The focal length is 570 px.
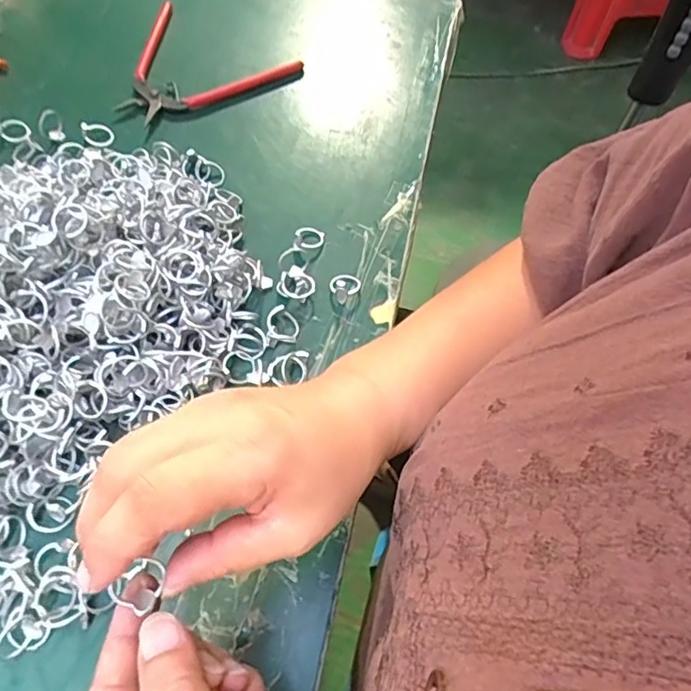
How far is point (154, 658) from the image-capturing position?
0.201 m

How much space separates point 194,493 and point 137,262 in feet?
0.640

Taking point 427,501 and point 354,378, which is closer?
point 427,501

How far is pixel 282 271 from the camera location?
37.1 cm

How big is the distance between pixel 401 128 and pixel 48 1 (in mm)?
355

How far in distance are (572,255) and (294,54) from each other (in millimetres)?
325

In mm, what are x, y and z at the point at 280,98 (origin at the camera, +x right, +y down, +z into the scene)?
(-52, -198, 458)

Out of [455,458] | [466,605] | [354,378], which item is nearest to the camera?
[466,605]

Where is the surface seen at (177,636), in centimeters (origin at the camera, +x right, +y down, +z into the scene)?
(-6.1, 10.5, 20.6)

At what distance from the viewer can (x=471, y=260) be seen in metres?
1.299

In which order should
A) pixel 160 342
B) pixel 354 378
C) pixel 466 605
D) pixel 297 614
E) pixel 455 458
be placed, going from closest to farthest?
pixel 466 605 → pixel 455 458 → pixel 354 378 → pixel 297 614 → pixel 160 342

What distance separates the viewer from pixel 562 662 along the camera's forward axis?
15.2 cm

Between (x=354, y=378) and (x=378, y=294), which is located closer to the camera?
(x=354, y=378)

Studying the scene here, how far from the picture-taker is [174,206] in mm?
363

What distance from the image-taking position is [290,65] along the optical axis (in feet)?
1.525

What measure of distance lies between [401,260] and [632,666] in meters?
0.282

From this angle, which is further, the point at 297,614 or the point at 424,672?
the point at 297,614

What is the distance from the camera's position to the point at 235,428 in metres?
0.196

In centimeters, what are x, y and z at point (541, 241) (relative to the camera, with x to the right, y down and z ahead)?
(10.0, -5.3, 29.1)

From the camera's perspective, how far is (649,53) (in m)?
0.675

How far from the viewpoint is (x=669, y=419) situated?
0.160m

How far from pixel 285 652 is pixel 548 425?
0.184 meters

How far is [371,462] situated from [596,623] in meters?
0.105
